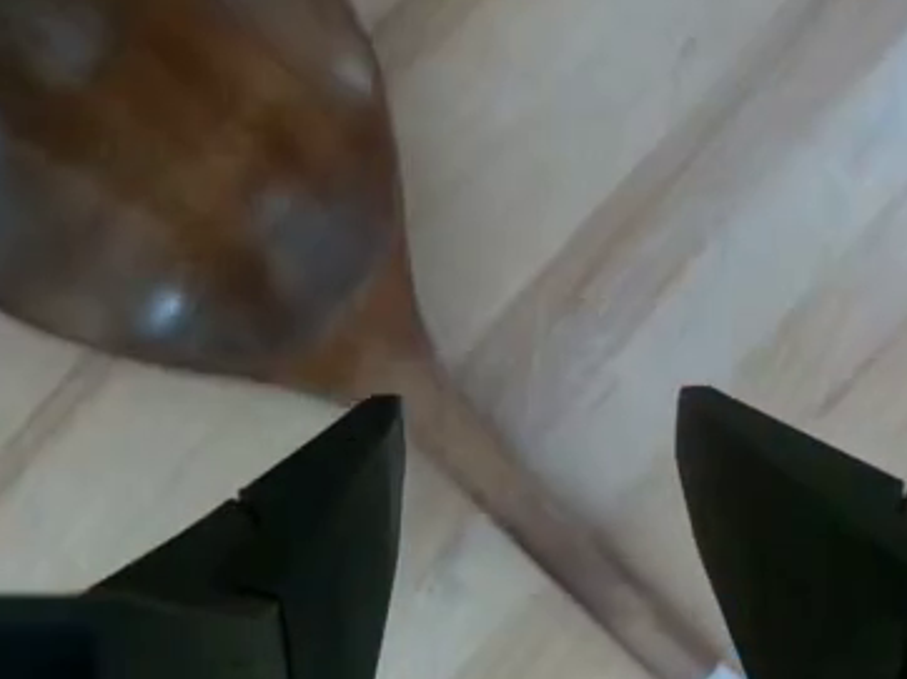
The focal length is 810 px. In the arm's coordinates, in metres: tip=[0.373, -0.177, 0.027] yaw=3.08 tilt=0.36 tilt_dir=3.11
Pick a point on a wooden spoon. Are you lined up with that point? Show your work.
Wooden spoon: pixel (126, 144)
Going straight down, the gripper lands at: (455, 334)
Error right in the picture: about -0.047 m
Error up in the picture: about 0.036 m
Picture right, in the arm's axes = (cos(yaw), sin(yaw)) = (cos(3.08), sin(3.08)) = (-0.998, 0.062)
Picture up, in the arm's axes = (-sin(yaw), cos(yaw)) = (-0.062, -0.998)
Move = error right * picture right + error up * picture up = -0.047 * (-0.998, 0.062) + 0.036 * (-0.062, -0.998) = (0.045, -0.039) m
Target = tip + move = (0.373, -0.177) + (0.045, -0.039) = (0.418, -0.216) m
Length of the move = sqrt(0.045^2 + (-0.039)^2) = 0.060 m
Lined up (within 0.02 m)? 0.060 >= 0.02, so no
